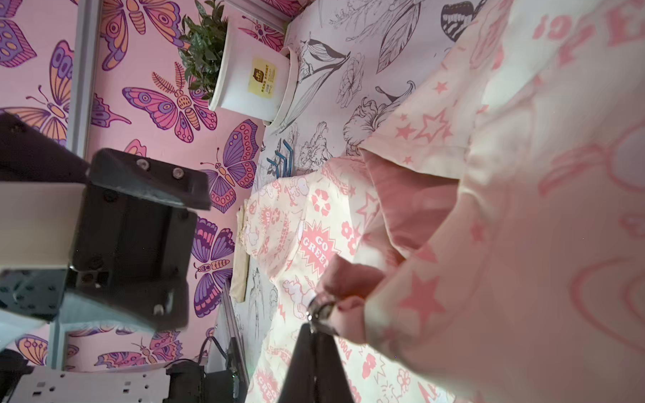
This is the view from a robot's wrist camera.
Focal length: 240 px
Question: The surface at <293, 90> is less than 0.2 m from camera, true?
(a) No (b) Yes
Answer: a

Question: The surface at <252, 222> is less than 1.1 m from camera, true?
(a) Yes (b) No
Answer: a

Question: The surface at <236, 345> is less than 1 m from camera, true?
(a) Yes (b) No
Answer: a

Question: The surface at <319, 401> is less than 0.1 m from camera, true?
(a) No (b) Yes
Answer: b

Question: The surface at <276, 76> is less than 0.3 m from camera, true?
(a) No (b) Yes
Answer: a

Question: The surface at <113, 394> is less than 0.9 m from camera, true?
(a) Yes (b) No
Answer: a

